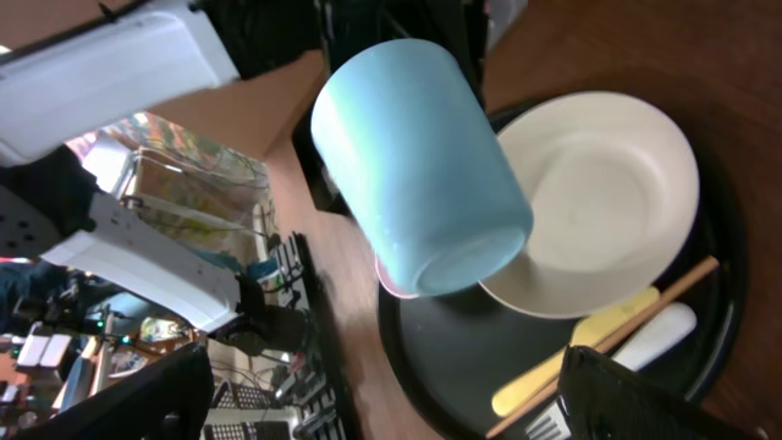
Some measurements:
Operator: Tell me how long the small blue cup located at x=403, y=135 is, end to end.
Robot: Roughly 10.1 centimetres.
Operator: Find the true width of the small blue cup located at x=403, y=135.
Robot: Roughly 6.4 centimetres.
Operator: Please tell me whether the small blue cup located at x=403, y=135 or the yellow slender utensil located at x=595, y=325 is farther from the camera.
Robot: The yellow slender utensil.
